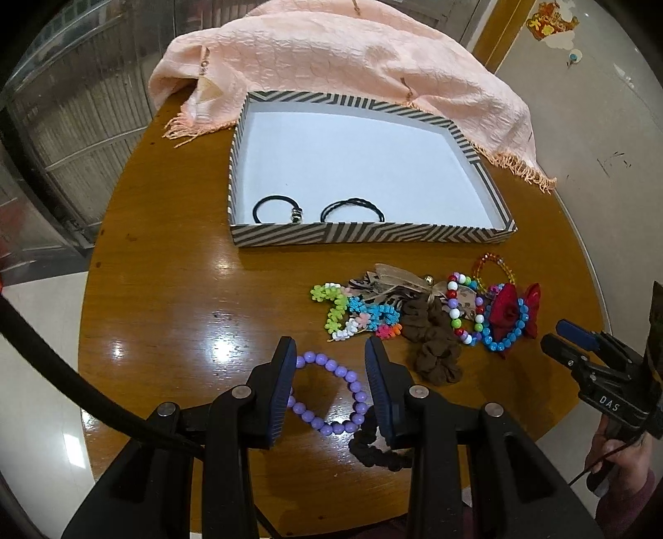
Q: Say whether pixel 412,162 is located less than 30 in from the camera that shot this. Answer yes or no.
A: yes
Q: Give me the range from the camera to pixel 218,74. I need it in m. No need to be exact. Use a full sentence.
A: Pixel 218,74 appears at a camera distance of 0.24 m.
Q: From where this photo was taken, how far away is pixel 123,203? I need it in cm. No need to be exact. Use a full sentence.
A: From where the picture was taken, pixel 123,203 is about 21 cm away.
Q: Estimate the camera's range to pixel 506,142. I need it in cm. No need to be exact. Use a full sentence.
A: The camera is separated from pixel 506,142 by 37 cm.
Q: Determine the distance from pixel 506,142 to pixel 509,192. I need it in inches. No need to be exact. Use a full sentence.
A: Pixel 506,142 and pixel 509,192 are 5 in apart.
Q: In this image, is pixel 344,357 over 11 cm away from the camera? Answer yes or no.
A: yes
